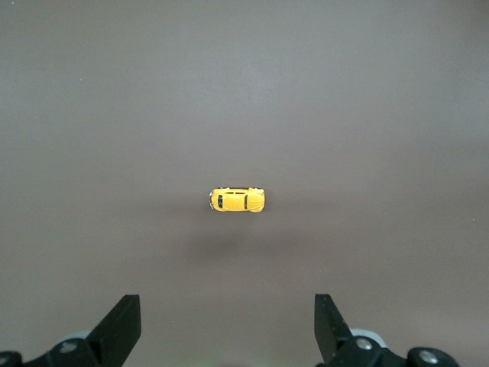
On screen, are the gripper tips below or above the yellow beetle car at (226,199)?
The gripper tips appear below the yellow beetle car at (226,199) in the picture.
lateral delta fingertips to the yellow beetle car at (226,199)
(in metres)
0.030 m to the left or so.
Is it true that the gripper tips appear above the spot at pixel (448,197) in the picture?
No.
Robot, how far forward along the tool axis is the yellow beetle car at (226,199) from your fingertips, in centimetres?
41.0 cm more.
